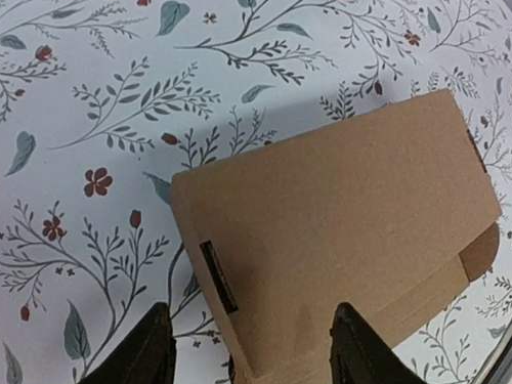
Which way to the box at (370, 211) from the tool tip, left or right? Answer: Right
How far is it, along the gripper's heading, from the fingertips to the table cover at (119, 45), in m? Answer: 0.151 metres
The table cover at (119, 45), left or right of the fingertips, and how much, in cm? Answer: Left: 8.6 centimetres
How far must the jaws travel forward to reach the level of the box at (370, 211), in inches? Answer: 2.6 inches
